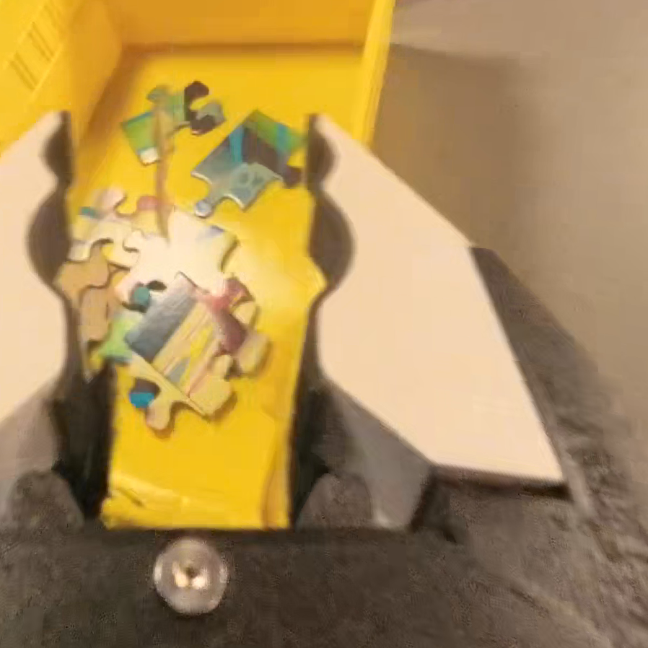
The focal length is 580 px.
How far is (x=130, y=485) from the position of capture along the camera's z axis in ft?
0.86

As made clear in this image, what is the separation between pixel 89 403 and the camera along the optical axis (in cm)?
27.9

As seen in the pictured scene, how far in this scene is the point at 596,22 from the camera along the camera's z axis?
12.81 inches

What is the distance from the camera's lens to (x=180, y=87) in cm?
34.4

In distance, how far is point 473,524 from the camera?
2.71 inches
